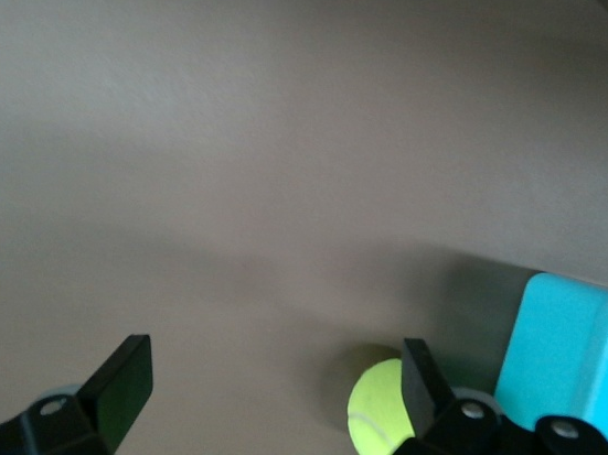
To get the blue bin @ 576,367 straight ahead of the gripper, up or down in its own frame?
Down
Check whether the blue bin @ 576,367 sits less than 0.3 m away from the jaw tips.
Yes
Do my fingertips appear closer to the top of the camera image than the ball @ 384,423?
Yes
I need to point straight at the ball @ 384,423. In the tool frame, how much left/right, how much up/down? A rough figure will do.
5 cm right, 8 cm down
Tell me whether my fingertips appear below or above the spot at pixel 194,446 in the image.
Above
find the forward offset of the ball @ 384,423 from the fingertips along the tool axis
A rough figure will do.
7 cm
